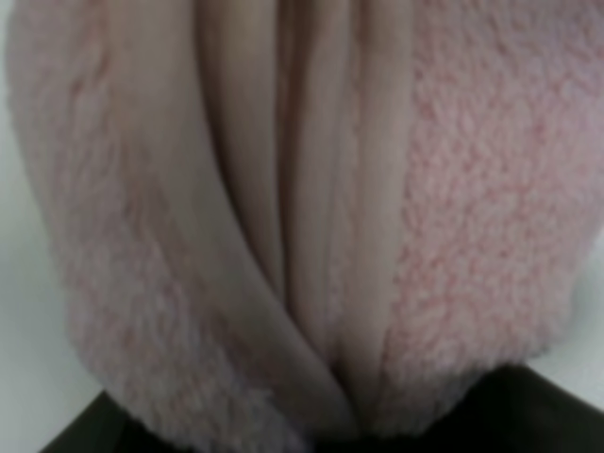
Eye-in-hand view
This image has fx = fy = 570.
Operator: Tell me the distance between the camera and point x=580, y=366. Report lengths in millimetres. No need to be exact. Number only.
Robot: 133
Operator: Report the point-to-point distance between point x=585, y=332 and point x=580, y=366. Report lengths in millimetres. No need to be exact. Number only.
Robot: 8
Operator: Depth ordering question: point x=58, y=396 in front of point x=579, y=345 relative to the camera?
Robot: nope
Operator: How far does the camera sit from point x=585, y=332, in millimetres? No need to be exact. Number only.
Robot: 133
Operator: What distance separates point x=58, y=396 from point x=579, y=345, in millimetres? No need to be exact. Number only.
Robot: 145
